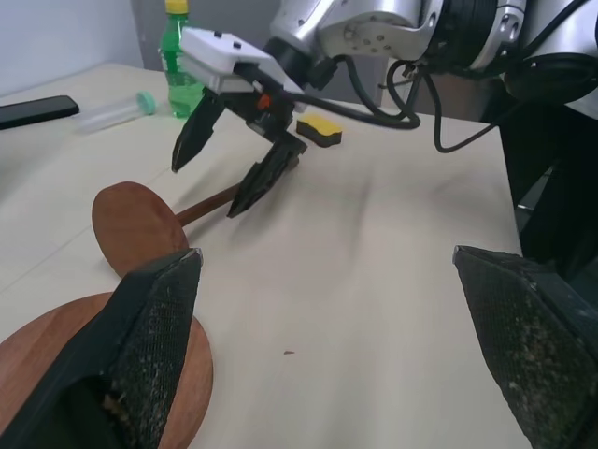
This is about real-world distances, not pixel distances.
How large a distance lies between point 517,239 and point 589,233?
64.0 centimetres

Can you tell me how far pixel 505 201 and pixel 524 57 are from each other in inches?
6.81

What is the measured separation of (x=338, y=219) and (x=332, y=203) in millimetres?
27

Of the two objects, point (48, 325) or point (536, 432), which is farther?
point (48, 325)

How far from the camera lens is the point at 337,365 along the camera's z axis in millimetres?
241

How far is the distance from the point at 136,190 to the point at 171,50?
354mm

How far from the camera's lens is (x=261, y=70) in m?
0.24

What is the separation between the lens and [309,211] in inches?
14.78

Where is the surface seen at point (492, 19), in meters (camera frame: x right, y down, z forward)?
(0.140, -0.148, 0.261)

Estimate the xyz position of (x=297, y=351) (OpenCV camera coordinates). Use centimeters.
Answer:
(0.0, 8.4, 24.9)

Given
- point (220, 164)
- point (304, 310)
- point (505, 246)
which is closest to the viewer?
point (304, 310)

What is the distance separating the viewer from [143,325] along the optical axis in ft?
0.21

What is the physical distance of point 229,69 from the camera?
0.23m

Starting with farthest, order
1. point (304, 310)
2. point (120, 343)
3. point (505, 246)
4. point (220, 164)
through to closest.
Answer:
point (220, 164) → point (505, 246) → point (304, 310) → point (120, 343)

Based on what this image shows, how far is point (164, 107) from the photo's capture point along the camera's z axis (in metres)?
0.60

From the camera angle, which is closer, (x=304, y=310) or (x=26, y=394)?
(x=26, y=394)

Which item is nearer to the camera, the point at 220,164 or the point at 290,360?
the point at 290,360

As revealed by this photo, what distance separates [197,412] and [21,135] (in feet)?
1.66

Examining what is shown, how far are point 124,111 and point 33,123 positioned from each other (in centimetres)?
13.2

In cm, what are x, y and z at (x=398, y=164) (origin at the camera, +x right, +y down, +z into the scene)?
(12.6, -7.7, 46.1)

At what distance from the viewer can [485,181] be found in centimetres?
43.6

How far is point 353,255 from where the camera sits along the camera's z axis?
0.33 meters

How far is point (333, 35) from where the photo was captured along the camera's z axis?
0.28m
